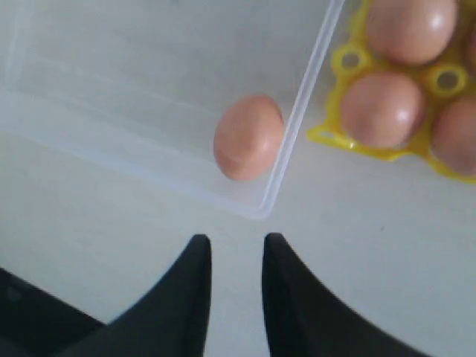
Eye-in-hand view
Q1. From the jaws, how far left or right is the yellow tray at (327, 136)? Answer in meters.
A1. right 0.056 meters

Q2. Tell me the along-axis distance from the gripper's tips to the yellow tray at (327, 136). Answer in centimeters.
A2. approximately 10.8 centimeters

